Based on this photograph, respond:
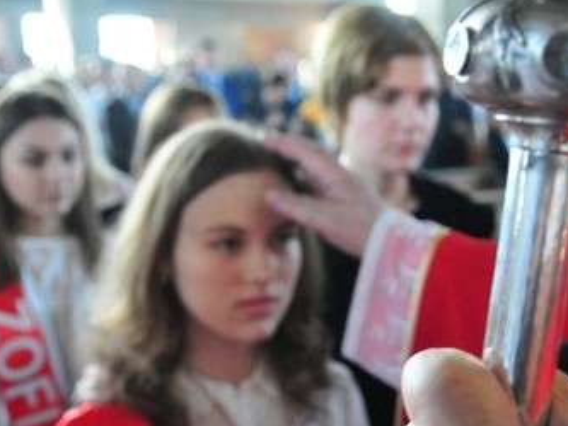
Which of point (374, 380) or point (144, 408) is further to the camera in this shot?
point (374, 380)

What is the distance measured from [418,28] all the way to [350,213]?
0.88 m

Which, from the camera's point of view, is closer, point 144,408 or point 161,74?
point 144,408

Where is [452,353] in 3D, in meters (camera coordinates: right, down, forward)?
(0.08, 0.07, 0.42)

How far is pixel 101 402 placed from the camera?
140 centimetres

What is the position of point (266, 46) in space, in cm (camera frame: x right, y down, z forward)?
(-31, -314, 1664)

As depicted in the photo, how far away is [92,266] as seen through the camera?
2.28 m

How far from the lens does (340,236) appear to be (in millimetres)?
1402

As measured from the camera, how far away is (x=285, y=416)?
1.50 metres

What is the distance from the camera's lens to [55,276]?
7.33 feet

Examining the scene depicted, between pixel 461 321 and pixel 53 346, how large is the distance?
1.25 meters

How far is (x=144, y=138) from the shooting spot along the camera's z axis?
3.14 m

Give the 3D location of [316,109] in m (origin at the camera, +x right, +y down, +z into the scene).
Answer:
(0.09, -0.28, 2.38)

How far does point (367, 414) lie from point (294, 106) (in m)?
8.49

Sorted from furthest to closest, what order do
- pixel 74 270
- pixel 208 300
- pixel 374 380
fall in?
1. pixel 74 270
2. pixel 374 380
3. pixel 208 300

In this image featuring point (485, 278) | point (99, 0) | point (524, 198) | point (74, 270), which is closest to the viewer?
point (524, 198)

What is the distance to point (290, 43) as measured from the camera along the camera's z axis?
16.5m

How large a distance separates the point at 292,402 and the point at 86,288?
0.90 meters

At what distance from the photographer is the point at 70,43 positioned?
1104 cm

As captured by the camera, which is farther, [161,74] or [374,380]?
[161,74]

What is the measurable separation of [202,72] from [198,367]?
28.0 feet

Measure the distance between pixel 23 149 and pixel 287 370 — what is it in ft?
3.45

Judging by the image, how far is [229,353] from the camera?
1.53 metres
